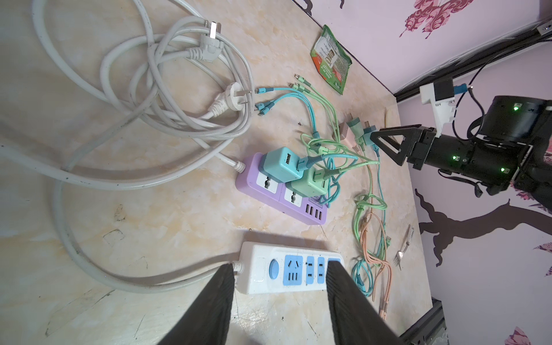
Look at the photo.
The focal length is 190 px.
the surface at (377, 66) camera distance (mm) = 701
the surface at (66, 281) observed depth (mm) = 154
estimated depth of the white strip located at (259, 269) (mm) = 228
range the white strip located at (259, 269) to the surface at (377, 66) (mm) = 756
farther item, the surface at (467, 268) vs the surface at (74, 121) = surface at (467, 268)
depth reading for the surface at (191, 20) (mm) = 235
